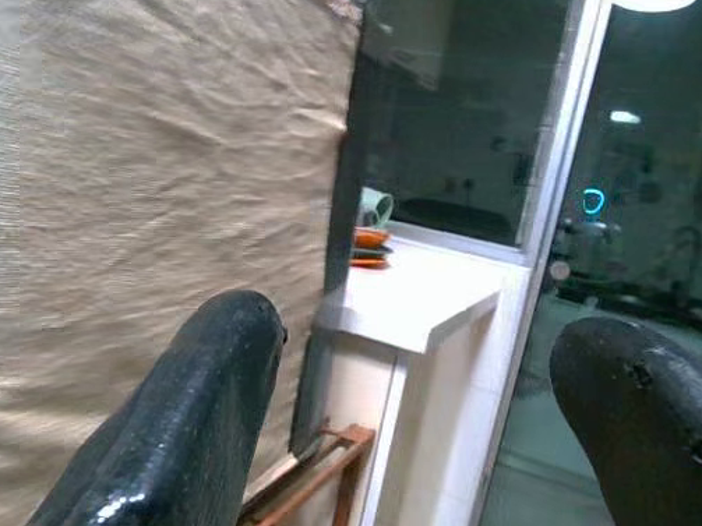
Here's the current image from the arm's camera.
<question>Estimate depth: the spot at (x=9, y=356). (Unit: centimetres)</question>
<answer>26.8</answer>
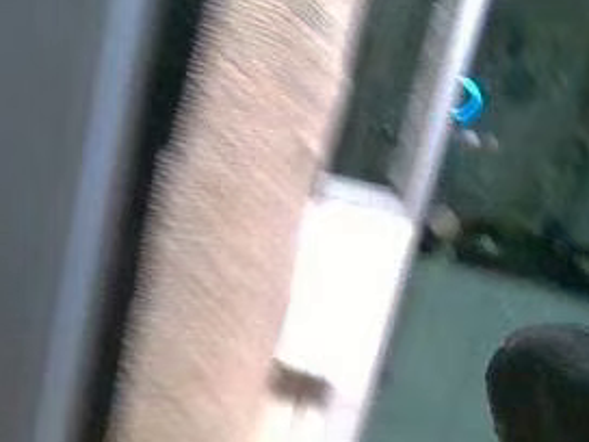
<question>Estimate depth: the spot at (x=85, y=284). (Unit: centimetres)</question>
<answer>23.1</answer>
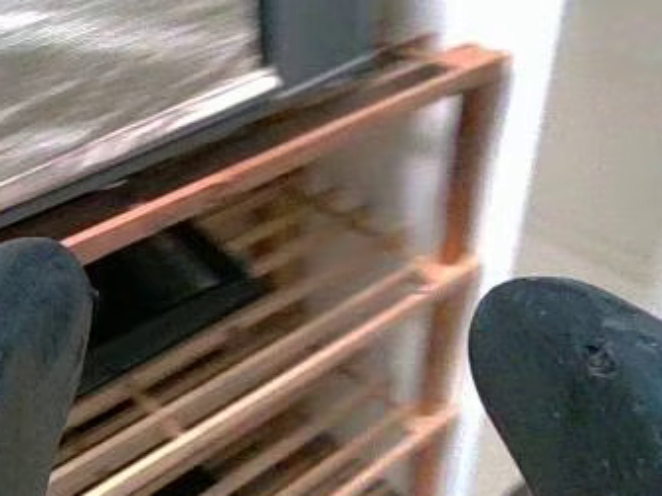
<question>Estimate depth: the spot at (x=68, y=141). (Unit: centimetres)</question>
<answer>34.8</answer>
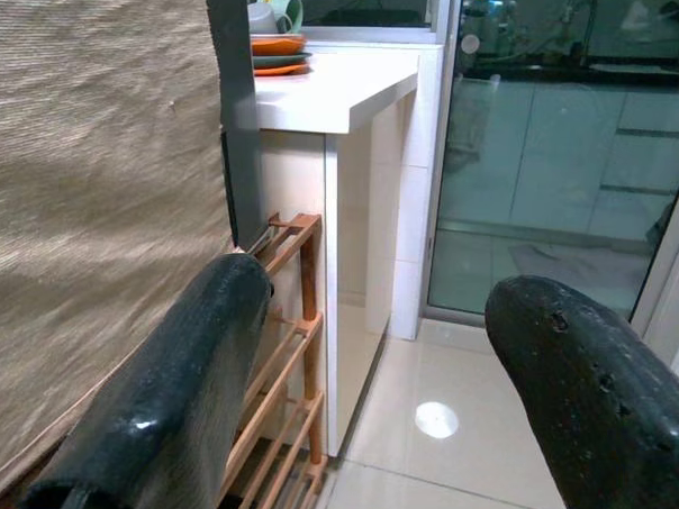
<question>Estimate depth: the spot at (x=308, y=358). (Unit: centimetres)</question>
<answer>73.8</answer>
